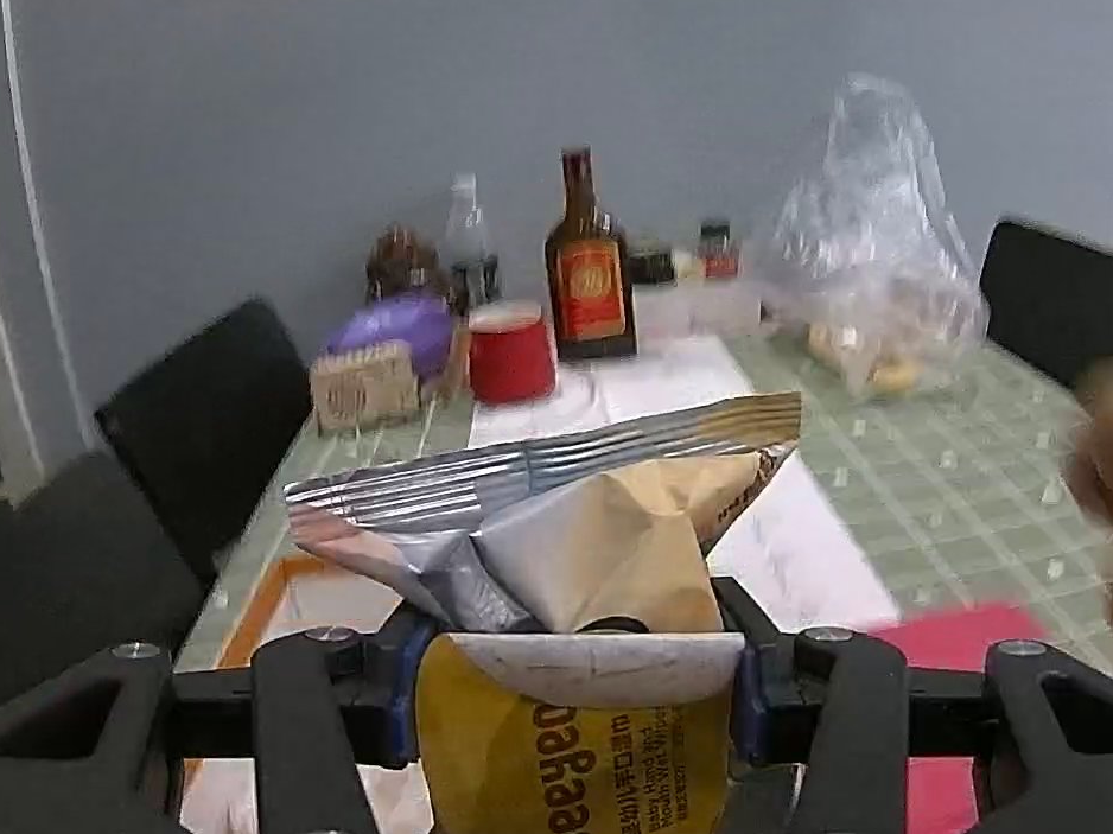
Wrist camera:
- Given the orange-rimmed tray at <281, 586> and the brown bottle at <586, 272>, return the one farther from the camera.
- the brown bottle
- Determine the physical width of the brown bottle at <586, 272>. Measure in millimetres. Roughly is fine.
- about 92 millimetres
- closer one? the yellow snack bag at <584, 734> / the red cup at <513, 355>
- the yellow snack bag
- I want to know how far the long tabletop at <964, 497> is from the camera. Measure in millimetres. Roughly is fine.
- about 641 millimetres
